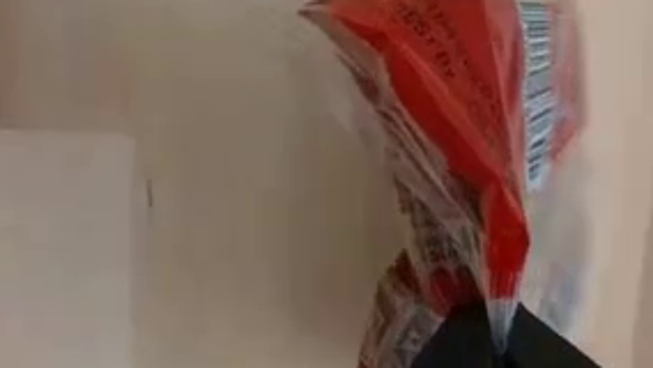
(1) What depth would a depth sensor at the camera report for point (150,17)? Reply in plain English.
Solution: Roughly 23 centimetres.
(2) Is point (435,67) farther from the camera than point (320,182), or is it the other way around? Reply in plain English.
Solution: The farther one is point (320,182).
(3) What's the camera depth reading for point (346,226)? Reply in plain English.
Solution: I'd say 26 centimetres.
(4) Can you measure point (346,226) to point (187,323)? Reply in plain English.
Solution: About 6 centimetres.
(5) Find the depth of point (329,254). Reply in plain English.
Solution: 26 centimetres or so.
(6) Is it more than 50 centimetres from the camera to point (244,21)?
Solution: no
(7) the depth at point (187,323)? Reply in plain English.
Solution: The camera is 25 centimetres from point (187,323).
